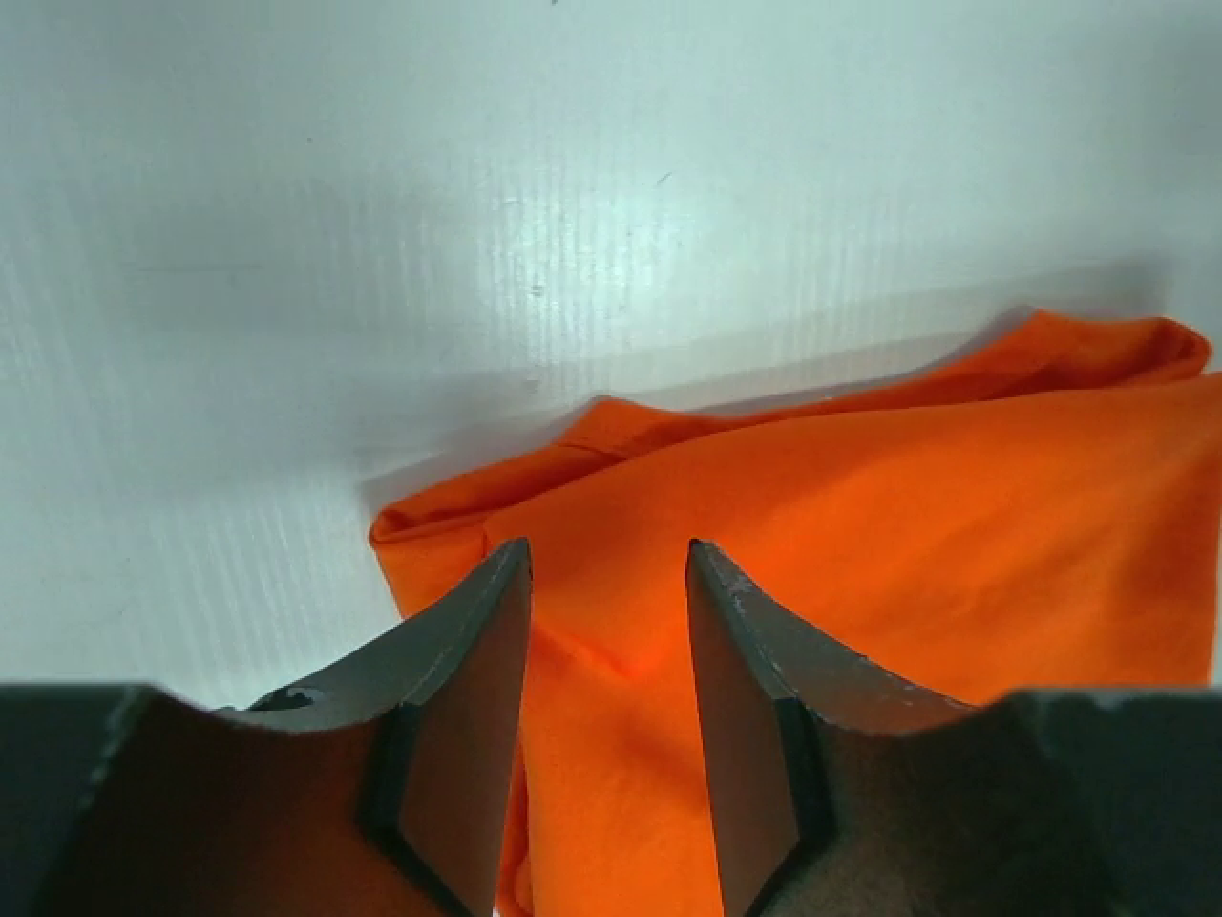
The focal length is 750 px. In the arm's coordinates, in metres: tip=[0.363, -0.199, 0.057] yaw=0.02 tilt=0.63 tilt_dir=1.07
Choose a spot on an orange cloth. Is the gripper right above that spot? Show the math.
Orange cloth: at (917, 497)
Going straight down, the gripper lands at: (570, 509)
Error right in the picture ≈ 0.091 m
Error up in the picture ≈ -0.006 m
Picture right, in the arm's axes = (cos(yaw), sin(yaw)) = (cos(0.02), sin(0.02)) = (1.000, 0.020)
Picture up, in the arm's axes = (-sin(yaw), cos(yaw)) = (-0.020, 1.000)
Move = error right * picture right + error up * picture up = 0.091 * (1.000, 0.020) + (-0.006) * (-0.020, 1.000) = (0.091, -0.004) m
Target = tip + move = (0.363, -0.199) + (0.091, -0.004) = (0.454, -0.203) m
Distance to move = sqrt(0.091^2 + (-0.004)^2) = 0.091 m
Lined up (within 0.02 m)? 0.091 >= 0.02, so no
